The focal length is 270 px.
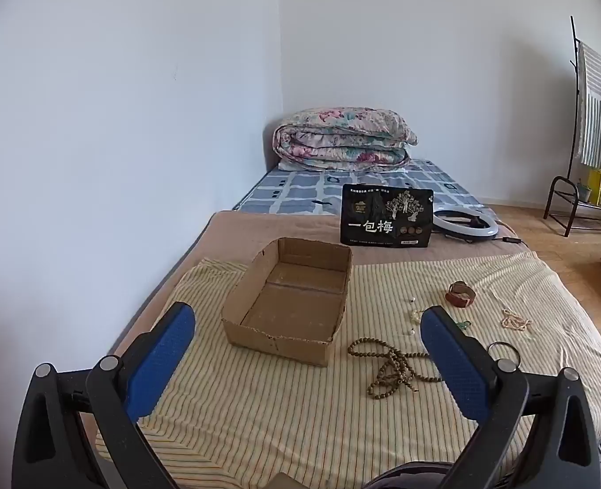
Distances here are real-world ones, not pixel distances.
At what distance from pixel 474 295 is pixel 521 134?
1.919 metres

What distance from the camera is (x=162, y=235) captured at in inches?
21.95

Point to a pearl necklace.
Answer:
(515, 320)

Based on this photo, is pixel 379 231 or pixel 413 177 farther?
pixel 413 177

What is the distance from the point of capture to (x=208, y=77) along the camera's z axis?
664 mm

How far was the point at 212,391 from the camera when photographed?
0.330 metres

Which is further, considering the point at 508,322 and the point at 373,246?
the point at 373,246

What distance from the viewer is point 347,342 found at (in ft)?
1.333

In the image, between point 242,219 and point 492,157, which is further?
point 492,157

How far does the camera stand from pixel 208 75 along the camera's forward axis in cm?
65.8

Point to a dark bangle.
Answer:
[502,350]

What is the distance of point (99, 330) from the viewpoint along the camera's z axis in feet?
1.171

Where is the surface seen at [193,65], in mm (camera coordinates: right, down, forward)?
(-290, -468, 568)

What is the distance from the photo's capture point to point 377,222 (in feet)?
2.121

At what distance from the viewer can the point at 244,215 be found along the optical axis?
0.828m

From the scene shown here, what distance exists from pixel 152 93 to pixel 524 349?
86.6 centimetres

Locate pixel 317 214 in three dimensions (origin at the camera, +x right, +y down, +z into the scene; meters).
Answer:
(0.055, -0.096, 0.865)

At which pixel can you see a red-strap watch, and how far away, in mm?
(461, 293), 480 mm

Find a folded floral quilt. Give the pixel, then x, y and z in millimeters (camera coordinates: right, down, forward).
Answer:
(342, 138), at (209, -529, 1278)

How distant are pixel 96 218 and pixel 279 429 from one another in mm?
417

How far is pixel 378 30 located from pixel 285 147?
3.510ft
